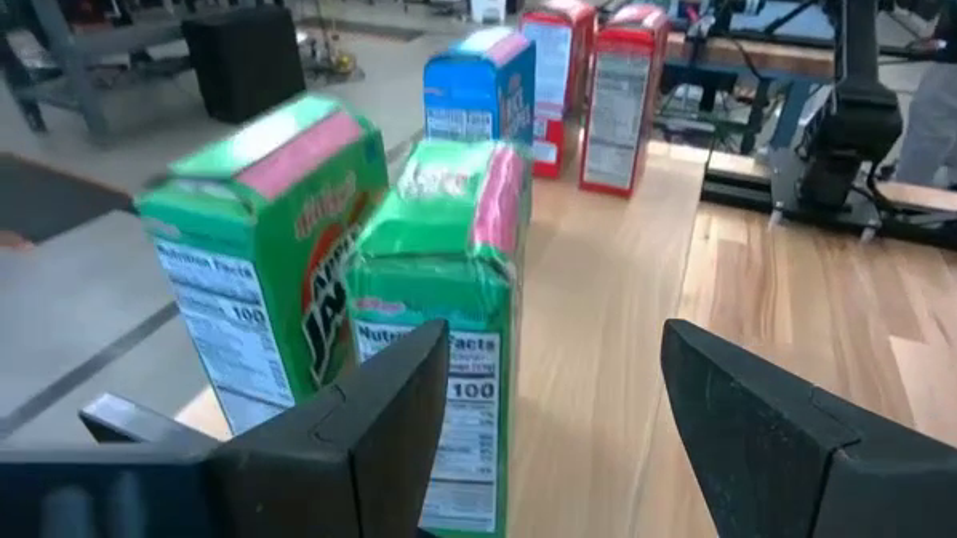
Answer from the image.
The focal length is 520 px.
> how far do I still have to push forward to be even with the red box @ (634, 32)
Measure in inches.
10.5 in
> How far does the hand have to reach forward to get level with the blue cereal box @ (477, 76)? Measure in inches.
6.6 in
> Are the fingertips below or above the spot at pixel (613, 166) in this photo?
below
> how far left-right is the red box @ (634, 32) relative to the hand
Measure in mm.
right 66 mm
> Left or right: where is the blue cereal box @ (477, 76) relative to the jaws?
left
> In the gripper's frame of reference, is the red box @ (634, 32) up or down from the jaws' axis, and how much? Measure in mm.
up 76 mm
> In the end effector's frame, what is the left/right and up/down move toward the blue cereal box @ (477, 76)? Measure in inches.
left 1.1 in, then up 2.0 in
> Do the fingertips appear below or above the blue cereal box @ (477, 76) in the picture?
below
